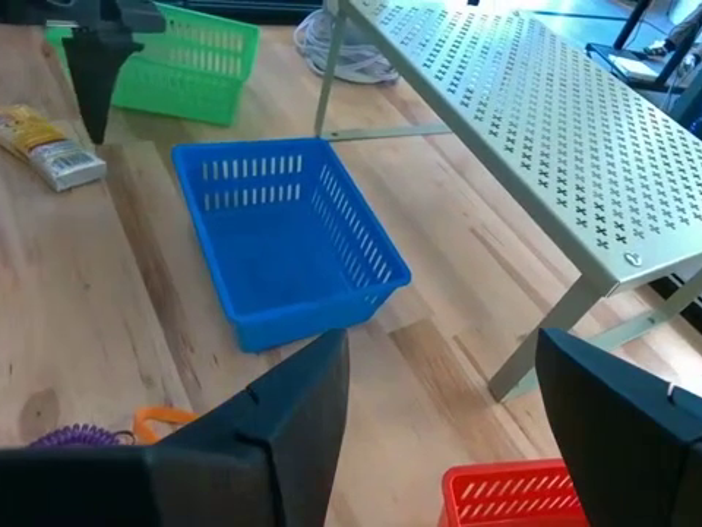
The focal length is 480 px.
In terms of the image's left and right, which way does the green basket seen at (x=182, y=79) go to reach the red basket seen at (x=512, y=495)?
right
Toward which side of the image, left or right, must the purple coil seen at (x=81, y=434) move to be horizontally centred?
right
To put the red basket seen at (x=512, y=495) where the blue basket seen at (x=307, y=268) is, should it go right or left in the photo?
left
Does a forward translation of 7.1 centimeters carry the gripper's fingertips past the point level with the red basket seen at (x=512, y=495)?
no
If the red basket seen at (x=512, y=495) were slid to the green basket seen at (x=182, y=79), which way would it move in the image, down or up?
up
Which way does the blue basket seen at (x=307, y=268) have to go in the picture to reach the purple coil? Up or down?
down
